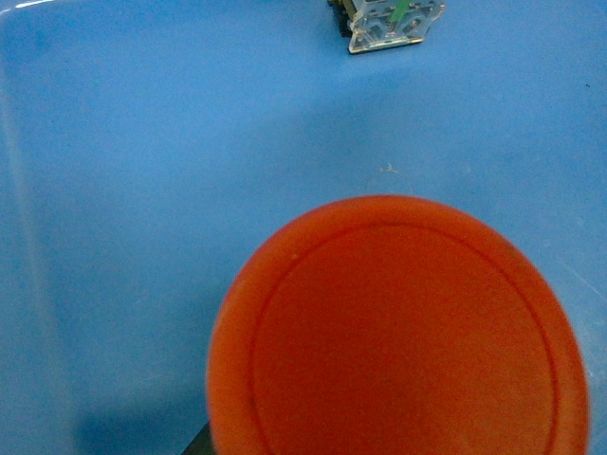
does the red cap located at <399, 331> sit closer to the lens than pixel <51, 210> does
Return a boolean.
True
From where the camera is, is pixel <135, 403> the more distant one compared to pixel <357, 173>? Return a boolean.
False
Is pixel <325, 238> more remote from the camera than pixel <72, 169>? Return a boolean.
False
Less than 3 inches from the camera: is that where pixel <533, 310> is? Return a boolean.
True
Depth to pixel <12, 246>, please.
4.2 inches
